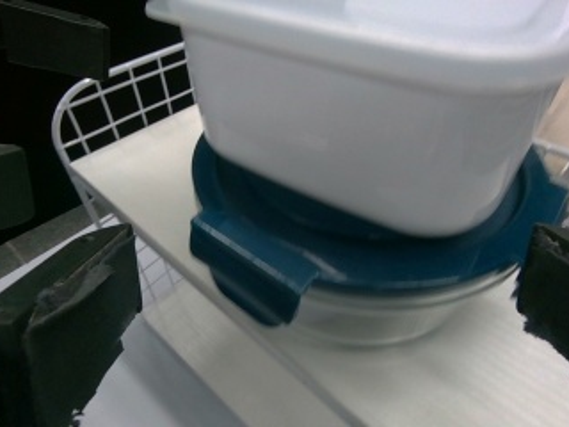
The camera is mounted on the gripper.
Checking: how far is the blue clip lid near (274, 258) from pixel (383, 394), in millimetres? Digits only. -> 81
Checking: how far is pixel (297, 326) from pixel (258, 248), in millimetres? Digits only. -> 68
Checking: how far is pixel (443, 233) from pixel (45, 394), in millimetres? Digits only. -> 116
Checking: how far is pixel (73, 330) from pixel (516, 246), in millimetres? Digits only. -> 125
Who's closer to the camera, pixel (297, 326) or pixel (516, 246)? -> pixel (516, 246)
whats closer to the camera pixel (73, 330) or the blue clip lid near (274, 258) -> pixel (73, 330)
